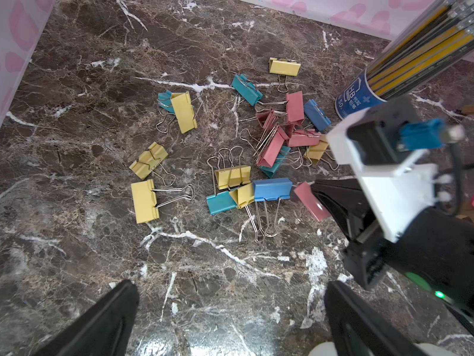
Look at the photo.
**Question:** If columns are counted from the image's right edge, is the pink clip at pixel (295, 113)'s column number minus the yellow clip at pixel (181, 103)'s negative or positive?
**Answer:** negative

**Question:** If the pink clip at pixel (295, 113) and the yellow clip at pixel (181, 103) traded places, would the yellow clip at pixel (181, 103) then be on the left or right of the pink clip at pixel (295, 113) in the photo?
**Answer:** right

